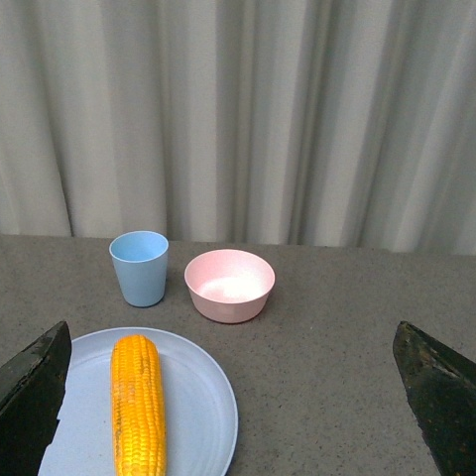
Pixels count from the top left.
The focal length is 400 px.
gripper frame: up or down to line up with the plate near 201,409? down
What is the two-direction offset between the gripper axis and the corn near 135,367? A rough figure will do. left: 6 centimetres, down: 22 centimetres
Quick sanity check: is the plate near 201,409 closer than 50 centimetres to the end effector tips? yes
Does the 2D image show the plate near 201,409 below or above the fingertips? below
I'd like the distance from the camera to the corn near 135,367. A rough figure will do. 38 centimetres
